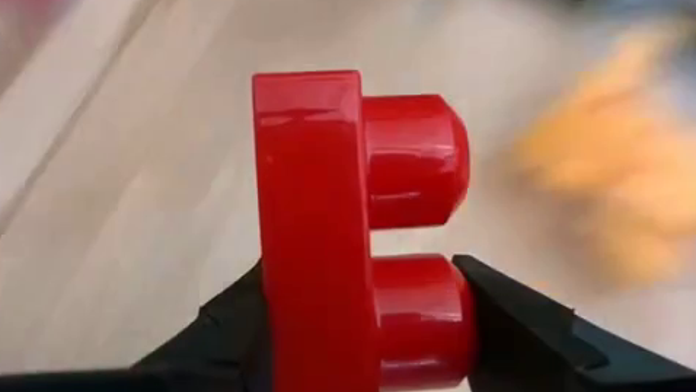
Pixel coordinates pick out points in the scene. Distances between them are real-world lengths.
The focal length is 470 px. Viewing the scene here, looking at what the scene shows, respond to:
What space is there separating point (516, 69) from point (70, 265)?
357 mm

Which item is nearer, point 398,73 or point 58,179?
point 58,179

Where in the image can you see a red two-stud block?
(313, 267)

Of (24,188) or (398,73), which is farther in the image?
(398,73)

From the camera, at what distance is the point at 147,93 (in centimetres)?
30.7

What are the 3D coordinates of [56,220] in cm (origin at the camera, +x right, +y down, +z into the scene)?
(-17.1, 1.4, 26.7)

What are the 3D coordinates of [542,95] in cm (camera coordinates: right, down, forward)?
(15.9, -8.3, 39.1)

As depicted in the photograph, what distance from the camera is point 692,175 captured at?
30.6 centimetres

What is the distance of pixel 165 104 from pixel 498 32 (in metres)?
0.279

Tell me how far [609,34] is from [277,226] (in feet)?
1.521

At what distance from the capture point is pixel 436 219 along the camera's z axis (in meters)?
0.094

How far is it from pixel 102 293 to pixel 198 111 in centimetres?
13.0

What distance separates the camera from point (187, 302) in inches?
10.63

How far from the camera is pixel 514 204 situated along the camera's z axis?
1.142 ft

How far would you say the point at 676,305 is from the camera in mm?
354

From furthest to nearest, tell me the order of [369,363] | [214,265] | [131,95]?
[131,95]
[214,265]
[369,363]

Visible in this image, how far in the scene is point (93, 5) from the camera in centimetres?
31.9

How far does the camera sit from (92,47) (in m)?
0.309
